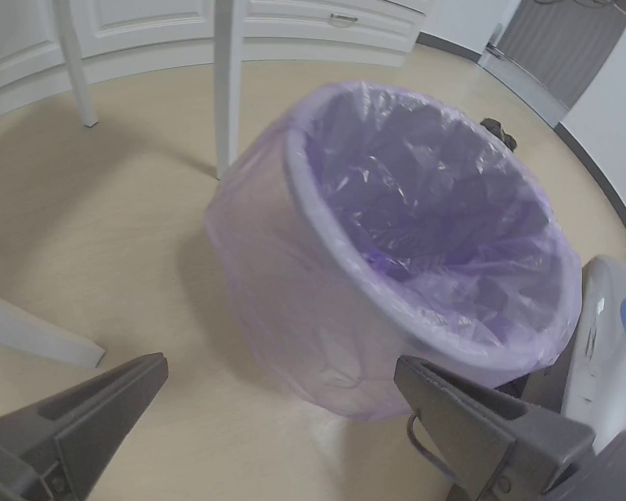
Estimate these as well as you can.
Who is nearer to the camera, pixel <292, 84> or pixel <255, 127>?
A) pixel <255, 127>
B) pixel <292, 84>
A)
Would you say pixel <170, 276> lies more than 20cm from where the camera is?
A) Yes
B) No
A)
Estimate how far from the lens pixel <141, 406> is.
A) 18.9cm
B) 31.6cm
C) 6.8cm
D) 11.3cm
C)
